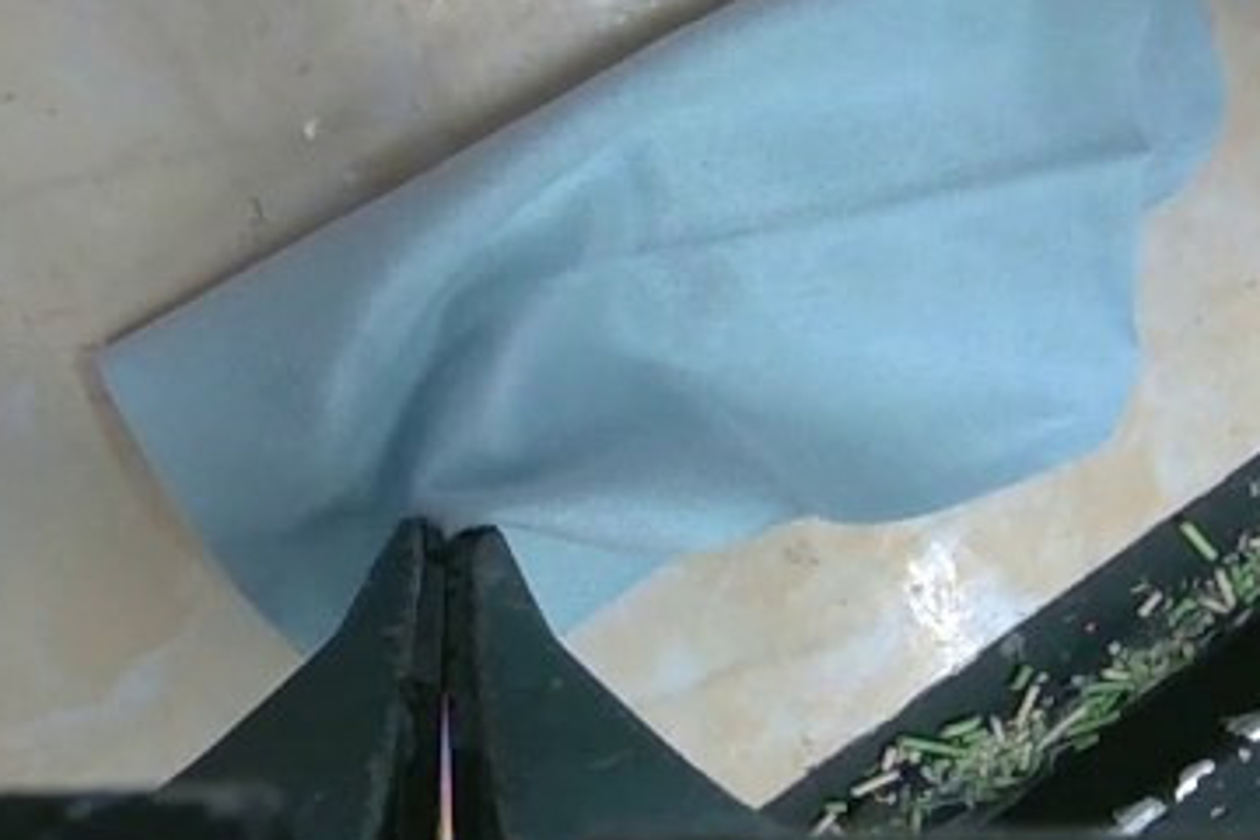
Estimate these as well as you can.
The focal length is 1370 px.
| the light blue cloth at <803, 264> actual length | 14.0 cm |
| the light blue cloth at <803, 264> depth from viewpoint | 16.5 cm |
